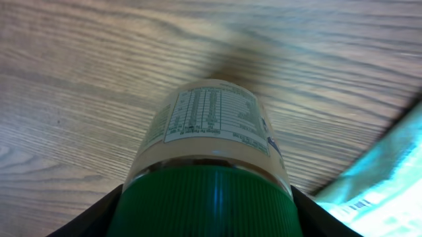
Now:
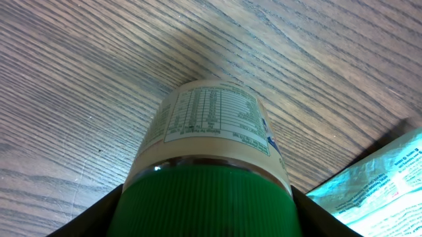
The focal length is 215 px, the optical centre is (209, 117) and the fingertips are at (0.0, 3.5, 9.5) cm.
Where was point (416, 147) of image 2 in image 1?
out of view
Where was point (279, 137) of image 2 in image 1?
[295, 127]
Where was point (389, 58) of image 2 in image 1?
[389, 24]
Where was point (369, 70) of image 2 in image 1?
[369, 42]
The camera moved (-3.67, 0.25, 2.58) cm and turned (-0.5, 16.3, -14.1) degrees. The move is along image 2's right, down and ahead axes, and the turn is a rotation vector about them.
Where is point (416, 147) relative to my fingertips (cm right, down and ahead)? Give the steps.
In image 1: out of view, so can't triangulate
Depth ≈ 14.0 cm
Right of the camera ≈ 13.7 cm
Down from the camera ≈ 1.9 cm
Offset = (right, down, depth) - fingertips = (13.7, 1.9, 14.0) - (0.0, 3.5, 9.5) = (13.7, -1.6, 4.5) cm
Would closing now pinch that exact spot? no
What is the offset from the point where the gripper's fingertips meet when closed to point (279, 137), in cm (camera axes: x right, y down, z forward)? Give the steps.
In image 1: (295, 127)
Lens distortion: small
Without the rotation = (295, 127) rotated by (0.5, -16.3, 14.1) degrees = (226, 137)
Disparity in x = 226 - 279 = -53 px
Pixels from centre = 226 - 209 = 17 px
Depth = (focal length · move right - pixels from centre · move ahead) / disparity = (215 · (-3.67) - 17 · 2.58) / (-53) = (-789.05 - 43.86) / (-53) = -832.91 / (-53) = 15.7 cm
Right of the camera = (x - centre x) · depth / focal length = (279 - 209) · 15.7 / 215 = 5.1 cm
Down from the camera = (y - centre y) · depth / focal length = (137 - 117) · 15.7 / 215 = 1.5 cm
Offset = (right, down, depth) - fingertips = (5.1, 1.5, 15.7) - (0.0, 3.5, 9.5) = (5.1, -2.0, 6.2) cm
Would closing now pinch that exact spot? no
